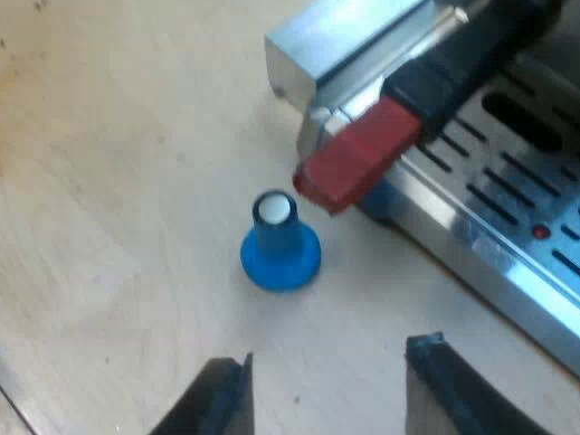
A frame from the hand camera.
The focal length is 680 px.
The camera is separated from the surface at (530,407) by 38.7 cm.
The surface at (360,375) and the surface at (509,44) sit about 21.2 cm from each other.
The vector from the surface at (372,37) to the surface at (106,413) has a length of 28.8 cm.
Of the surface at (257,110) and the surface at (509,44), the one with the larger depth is the surface at (257,110).
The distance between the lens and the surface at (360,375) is 39.9 cm.
